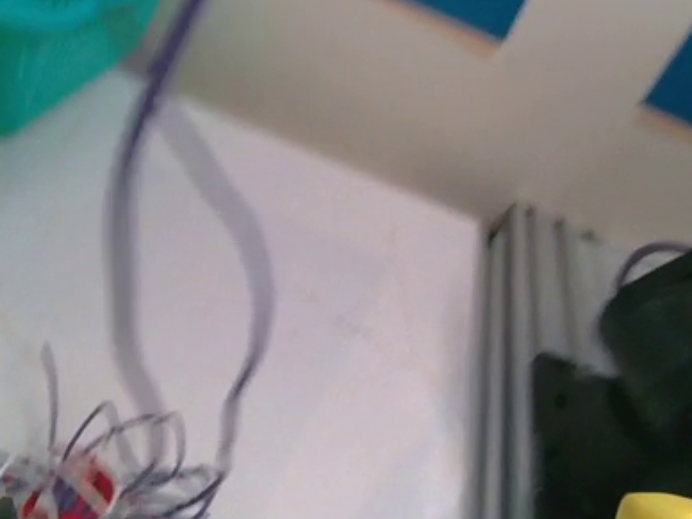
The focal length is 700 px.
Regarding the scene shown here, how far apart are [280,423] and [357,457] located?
0.04 meters

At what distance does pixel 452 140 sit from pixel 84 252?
1.179ft

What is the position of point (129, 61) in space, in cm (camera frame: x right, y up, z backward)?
(-18.8, 17.1, -59.9)

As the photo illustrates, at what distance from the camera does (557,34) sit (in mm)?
579

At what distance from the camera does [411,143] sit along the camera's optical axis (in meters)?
0.65

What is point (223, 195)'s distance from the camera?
0.50 m

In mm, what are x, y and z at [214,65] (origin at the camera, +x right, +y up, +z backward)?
(-122, 180, -644)

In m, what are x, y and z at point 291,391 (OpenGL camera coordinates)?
(-0.030, -0.073, -0.384)

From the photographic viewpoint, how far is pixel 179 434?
336 millimetres

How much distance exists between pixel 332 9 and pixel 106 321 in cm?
35.5

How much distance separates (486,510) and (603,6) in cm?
40.1

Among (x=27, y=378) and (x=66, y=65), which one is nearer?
(x=27, y=378)

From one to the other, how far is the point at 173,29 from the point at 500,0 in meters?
0.29

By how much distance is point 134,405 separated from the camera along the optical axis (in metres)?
0.34

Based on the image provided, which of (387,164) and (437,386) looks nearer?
(437,386)

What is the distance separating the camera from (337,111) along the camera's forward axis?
0.65 metres

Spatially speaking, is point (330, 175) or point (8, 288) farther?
point (330, 175)

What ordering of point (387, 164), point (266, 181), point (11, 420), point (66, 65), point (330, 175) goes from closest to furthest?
1. point (11, 420)
2. point (66, 65)
3. point (266, 181)
4. point (330, 175)
5. point (387, 164)

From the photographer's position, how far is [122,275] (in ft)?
1.32

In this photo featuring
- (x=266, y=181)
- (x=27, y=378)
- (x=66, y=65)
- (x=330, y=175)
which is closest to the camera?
(x=27, y=378)

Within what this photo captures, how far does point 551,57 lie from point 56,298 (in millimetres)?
435

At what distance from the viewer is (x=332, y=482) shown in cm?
34.8

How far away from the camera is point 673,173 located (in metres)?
0.62
